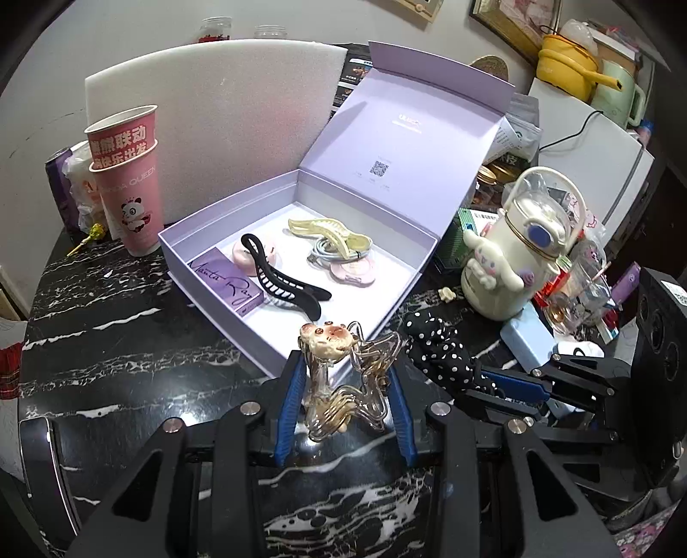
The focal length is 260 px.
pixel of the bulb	Bulb not visible.
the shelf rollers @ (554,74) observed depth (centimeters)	Not in the image.
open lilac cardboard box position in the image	(412,253)
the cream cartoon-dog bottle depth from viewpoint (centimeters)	23
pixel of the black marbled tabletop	(120,344)
